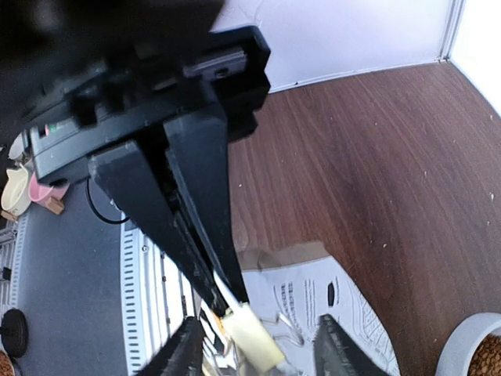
If you want to line up with the bowl at (459, 348), is it a left or a right move? Format: JSON -> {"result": "right"}
How far is the bowl at (459, 348) in front of your fingers, counting only the gripper's forward direction? (Unit: meters) Format: JSON -> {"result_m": 0.060}
Homework: given the wrist camera view, must the robot's hand move up or down to point directly at the bowl at (459, 348)? Format: JSON -> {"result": "down"}
